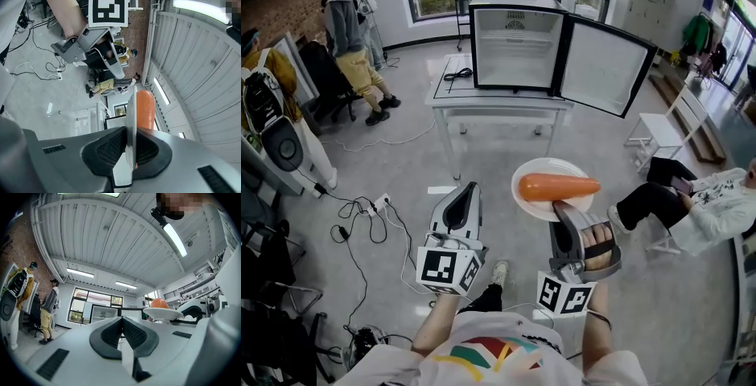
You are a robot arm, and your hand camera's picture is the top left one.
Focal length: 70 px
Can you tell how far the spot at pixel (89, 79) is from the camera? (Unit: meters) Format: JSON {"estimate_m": 2.508}
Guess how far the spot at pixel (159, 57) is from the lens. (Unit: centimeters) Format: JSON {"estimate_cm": 236.0}
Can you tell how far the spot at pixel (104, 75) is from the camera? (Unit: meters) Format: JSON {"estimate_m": 2.863}
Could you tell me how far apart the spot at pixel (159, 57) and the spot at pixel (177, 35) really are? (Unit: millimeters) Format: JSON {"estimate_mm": 1226}
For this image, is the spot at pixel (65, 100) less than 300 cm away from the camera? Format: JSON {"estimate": true}
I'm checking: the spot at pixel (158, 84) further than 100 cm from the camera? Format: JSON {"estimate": true}
